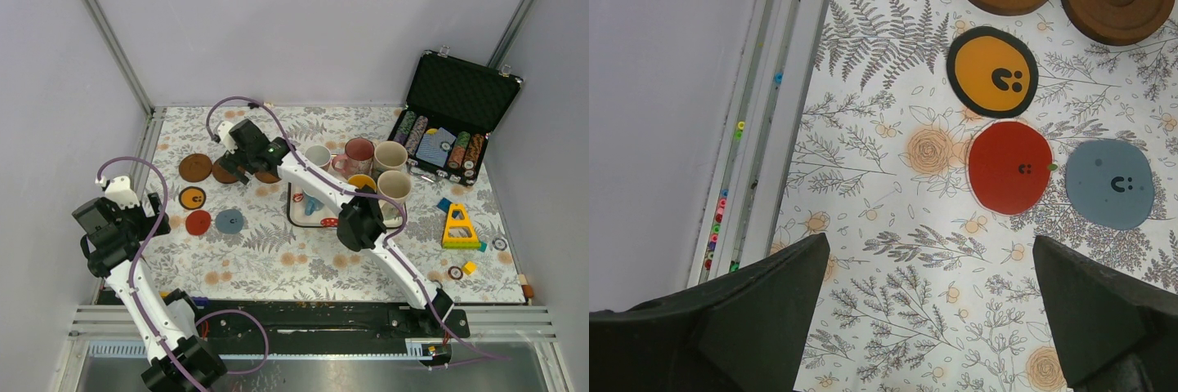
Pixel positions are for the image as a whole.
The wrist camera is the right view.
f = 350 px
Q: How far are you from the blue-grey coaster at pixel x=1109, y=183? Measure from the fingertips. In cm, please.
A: 24.3
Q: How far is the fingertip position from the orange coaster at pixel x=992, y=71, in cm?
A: 23.1
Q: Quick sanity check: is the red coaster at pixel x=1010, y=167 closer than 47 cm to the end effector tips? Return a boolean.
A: True
